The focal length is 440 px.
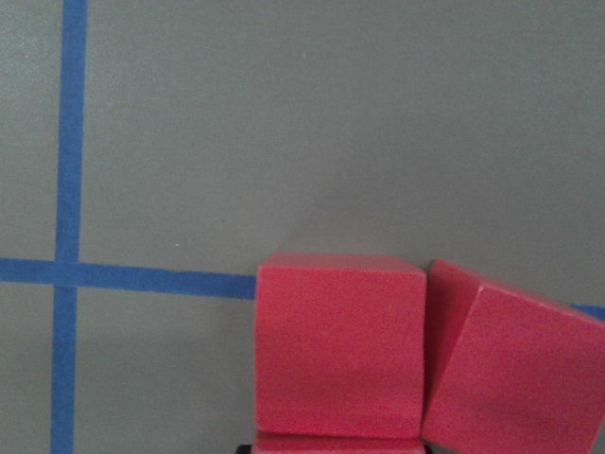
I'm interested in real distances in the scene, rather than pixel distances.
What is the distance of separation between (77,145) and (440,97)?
14.9 cm

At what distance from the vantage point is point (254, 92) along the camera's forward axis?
0.18 metres

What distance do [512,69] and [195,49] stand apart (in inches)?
4.99

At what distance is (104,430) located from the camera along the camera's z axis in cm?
18.7

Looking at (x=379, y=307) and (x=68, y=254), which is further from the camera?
(x=68, y=254)

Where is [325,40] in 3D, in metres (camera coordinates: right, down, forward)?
(0.009, -0.075, 0.175)

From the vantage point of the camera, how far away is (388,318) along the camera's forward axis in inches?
5.14

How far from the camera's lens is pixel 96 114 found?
0.18 meters

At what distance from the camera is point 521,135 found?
0.573ft

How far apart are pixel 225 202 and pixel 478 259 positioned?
0.346 feet

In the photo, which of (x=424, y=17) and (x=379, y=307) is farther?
(x=424, y=17)

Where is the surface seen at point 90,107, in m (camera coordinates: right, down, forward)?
(-0.087, -0.050, 0.179)

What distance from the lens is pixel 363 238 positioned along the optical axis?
0.18 m

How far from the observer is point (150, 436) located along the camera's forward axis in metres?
0.19

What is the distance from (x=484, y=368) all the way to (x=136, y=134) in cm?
15.4

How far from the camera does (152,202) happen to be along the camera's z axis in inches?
7.12

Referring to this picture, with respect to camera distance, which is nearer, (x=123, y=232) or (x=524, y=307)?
(x=524, y=307)

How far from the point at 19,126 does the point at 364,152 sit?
142 millimetres

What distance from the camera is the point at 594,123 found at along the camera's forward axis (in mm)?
173

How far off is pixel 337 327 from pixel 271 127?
0.287 ft

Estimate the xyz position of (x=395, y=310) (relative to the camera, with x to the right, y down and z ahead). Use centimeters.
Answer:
(2.8, 2.4, 13.1)
